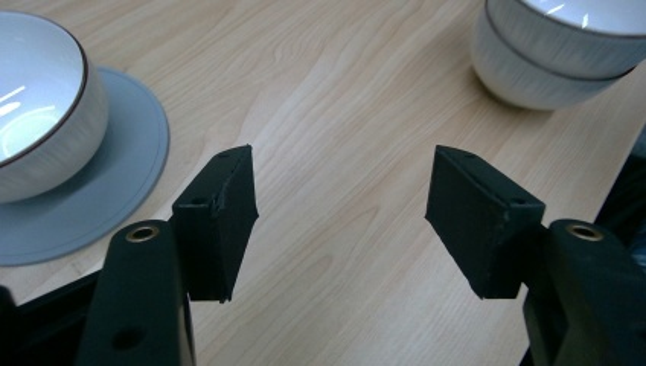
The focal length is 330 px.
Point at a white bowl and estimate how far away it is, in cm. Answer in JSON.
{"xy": [52, 93], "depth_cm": 17.3}
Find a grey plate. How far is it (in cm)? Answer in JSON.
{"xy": [52, 223], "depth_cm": 20.6}
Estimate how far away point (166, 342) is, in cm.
4.8
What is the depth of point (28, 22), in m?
0.19
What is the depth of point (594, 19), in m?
0.19
